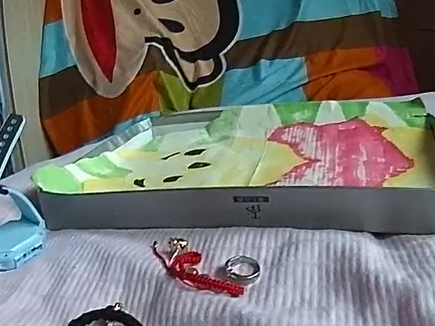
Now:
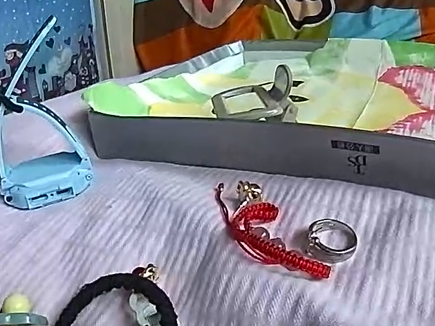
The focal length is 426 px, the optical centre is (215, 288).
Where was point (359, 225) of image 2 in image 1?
[261, 257]
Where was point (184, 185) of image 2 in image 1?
[129, 245]
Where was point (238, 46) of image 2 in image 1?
[146, 121]
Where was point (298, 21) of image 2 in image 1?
[192, 83]
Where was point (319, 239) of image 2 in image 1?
[233, 270]
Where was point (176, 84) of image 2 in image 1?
[101, 161]
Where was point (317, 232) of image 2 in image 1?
[231, 266]
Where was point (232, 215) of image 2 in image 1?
[169, 263]
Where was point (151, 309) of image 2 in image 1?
out of view
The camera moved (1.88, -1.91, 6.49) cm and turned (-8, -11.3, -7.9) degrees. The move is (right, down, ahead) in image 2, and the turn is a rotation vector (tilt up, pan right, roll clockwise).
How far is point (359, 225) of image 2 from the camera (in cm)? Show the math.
In image 1: (261, 257)
Lens distortion: too large to triangulate
Estimated depth ~ 16.4 cm
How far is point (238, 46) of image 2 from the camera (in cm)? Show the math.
In image 1: (146, 121)
Lens distortion: too large to triangulate
Estimated depth ~ 39.4 cm
